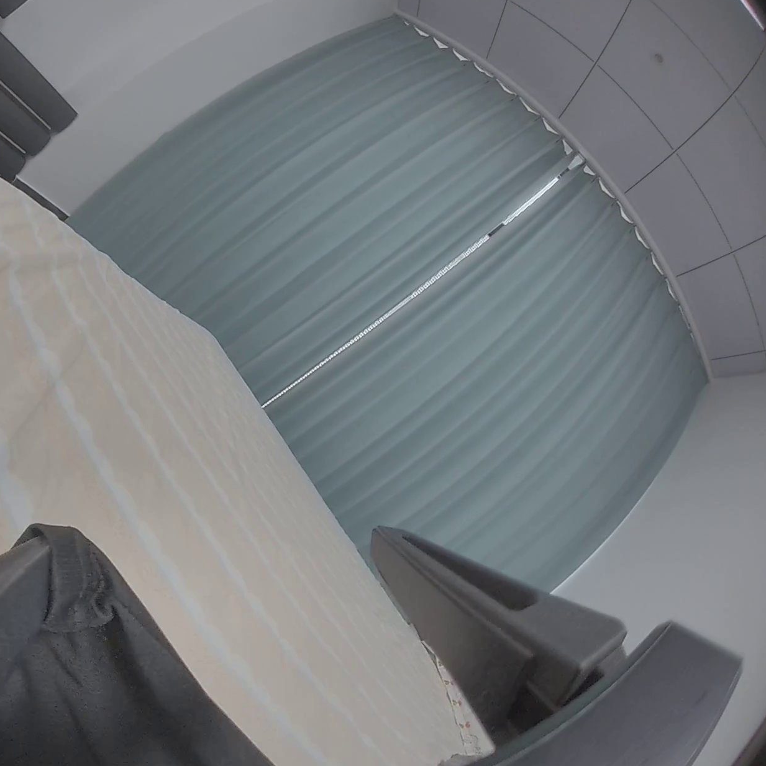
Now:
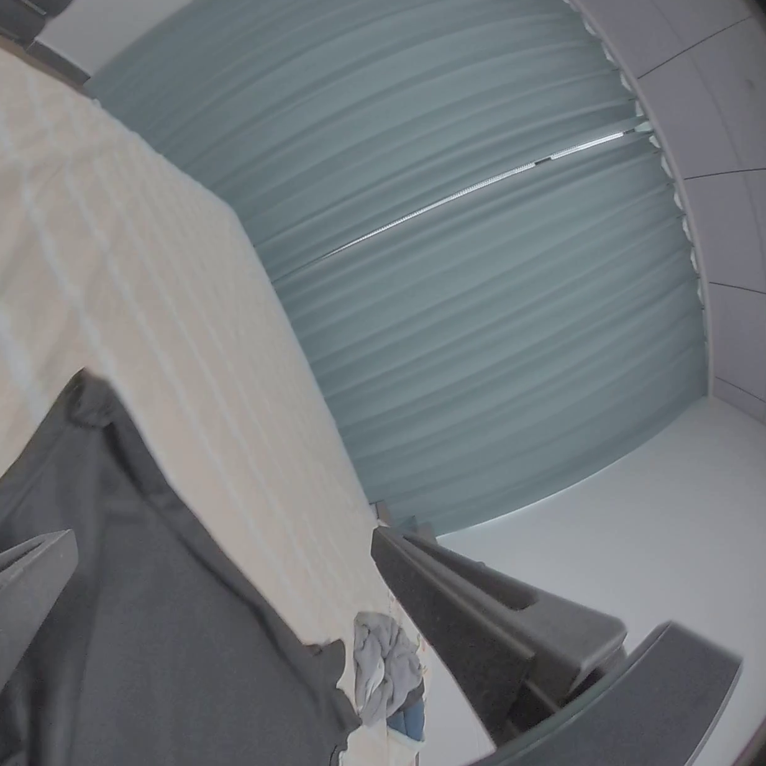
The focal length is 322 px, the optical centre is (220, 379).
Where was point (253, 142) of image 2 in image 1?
[225, 269]
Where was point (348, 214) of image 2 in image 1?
[327, 324]
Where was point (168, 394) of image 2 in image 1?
[155, 587]
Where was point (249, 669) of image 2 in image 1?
out of view
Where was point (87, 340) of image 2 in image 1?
[8, 517]
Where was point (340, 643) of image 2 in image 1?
out of view
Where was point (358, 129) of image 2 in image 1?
[323, 242]
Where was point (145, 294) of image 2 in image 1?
[113, 434]
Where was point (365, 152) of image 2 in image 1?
[333, 262]
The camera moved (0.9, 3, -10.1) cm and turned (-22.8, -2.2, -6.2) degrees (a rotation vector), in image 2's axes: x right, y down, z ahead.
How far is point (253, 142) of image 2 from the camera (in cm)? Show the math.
In image 1: (225, 269)
Lens distortion: too large to triangulate
Estimated depth: about 129.8 cm
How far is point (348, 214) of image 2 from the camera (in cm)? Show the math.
In image 1: (327, 324)
Lens distortion: too large to triangulate
Estimated depth: about 127.4 cm
